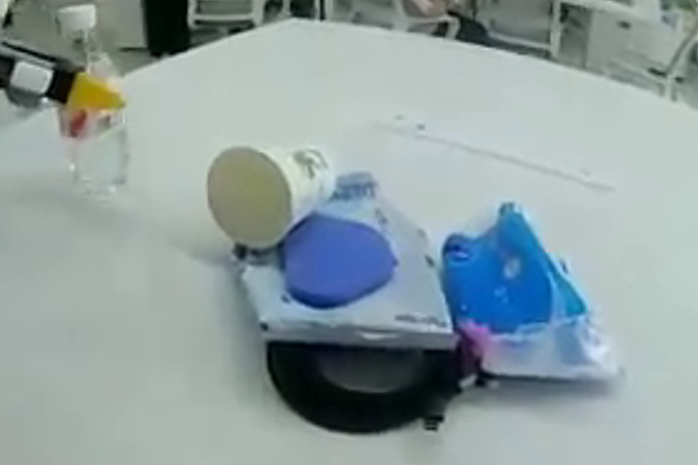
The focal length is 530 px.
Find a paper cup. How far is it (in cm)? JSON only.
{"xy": [263, 191], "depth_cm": 34.5}
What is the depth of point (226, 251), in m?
0.397
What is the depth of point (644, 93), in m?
0.813
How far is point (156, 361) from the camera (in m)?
0.308
